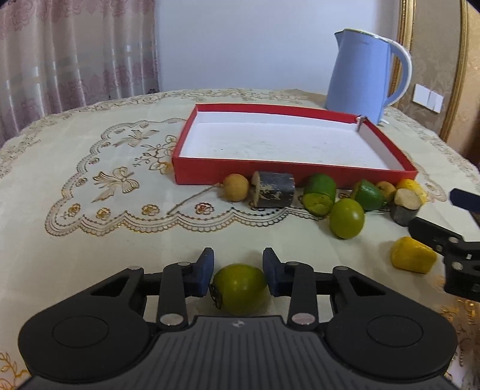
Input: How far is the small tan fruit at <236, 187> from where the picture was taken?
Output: 0.209 meters
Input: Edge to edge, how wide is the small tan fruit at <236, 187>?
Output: 0.026 meters
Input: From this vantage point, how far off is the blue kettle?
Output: 0.393 meters
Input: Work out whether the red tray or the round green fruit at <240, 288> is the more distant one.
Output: the red tray
